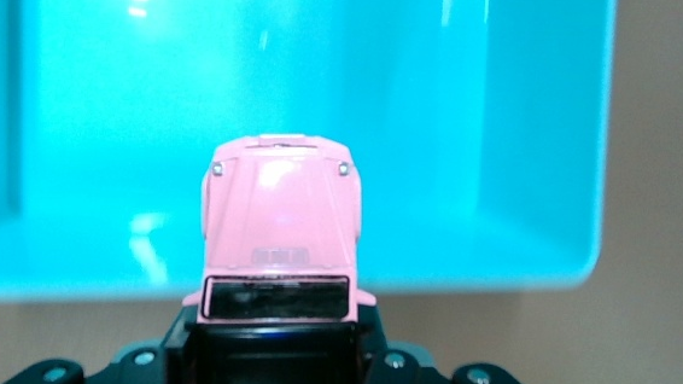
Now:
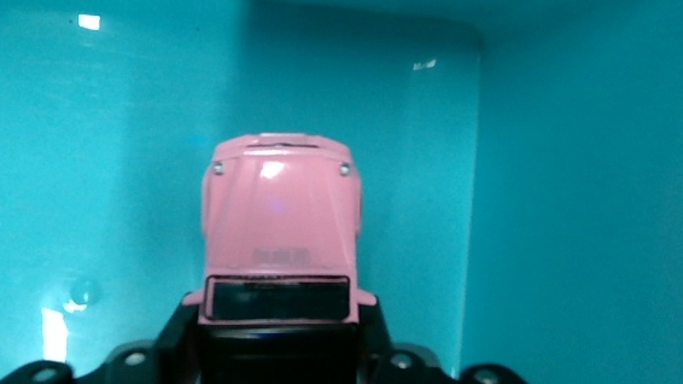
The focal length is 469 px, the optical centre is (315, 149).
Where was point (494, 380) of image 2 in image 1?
on the gripper
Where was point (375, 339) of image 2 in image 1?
on the gripper
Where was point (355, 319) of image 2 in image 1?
on the gripper
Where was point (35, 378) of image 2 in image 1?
on the gripper
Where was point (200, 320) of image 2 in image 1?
on the gripper
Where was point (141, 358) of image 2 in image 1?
on the gripper
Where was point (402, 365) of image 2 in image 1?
on the gripper
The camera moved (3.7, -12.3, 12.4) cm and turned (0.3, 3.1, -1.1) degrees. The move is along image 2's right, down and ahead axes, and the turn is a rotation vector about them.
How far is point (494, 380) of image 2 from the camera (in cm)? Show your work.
In image 1: it moves with the camera, so can't triangulate
Estimated depth ≈ 10.4 cm
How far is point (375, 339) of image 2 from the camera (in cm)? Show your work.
In image 1: it moves with the camera, so can't triangulate
Estimated depth ≈ 12.7 cm
